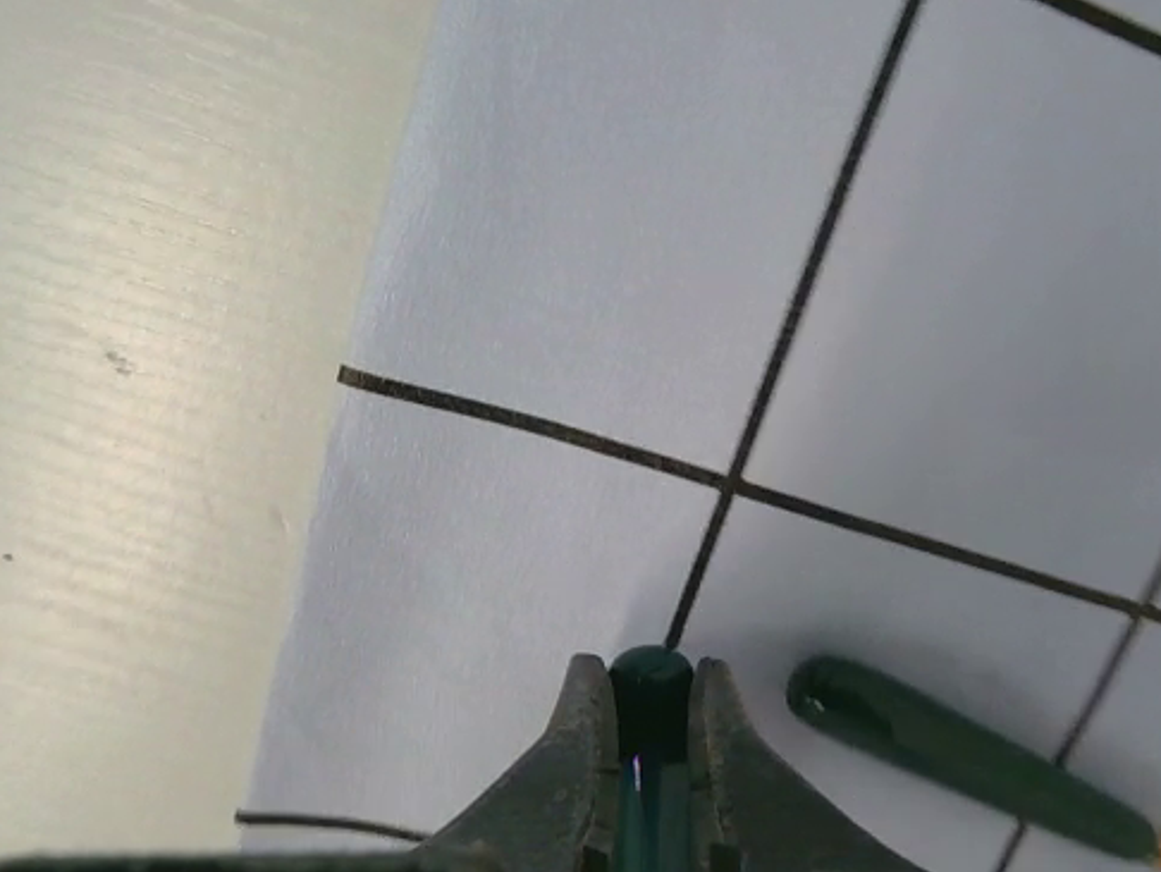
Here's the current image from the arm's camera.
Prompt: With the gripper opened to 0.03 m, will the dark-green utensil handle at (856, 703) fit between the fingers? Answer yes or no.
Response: Yes

